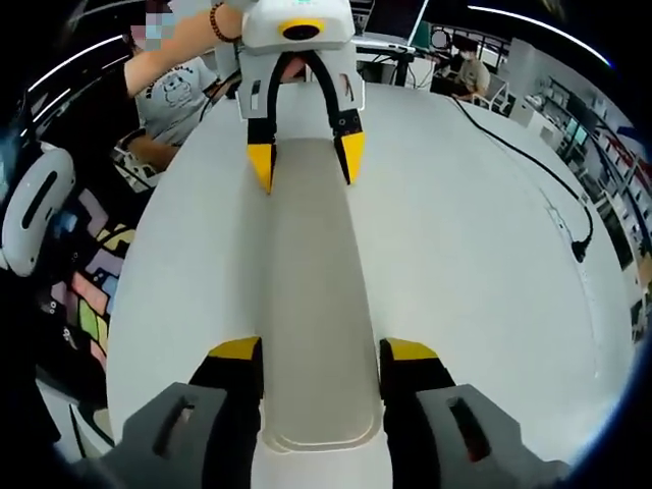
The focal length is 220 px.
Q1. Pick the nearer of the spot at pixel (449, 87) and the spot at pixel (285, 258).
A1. the spot at pixel (285, 258)

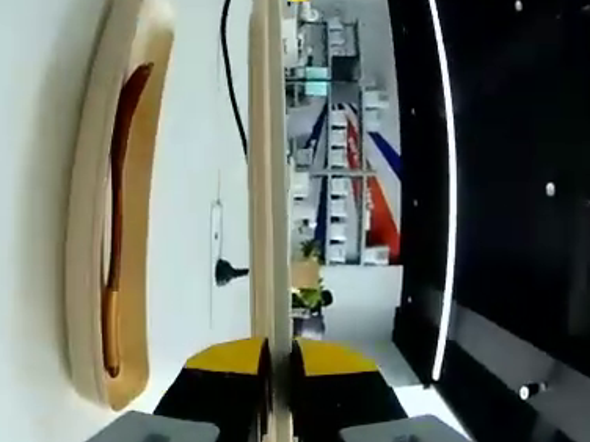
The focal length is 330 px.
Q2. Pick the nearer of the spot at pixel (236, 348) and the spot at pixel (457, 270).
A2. the spot at pixel (236, 348)

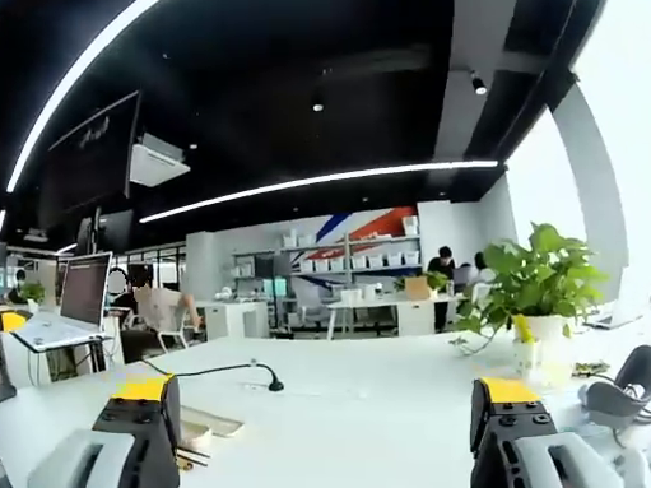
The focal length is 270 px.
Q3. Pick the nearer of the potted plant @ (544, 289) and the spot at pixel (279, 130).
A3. the potted plant @ (544, 289)

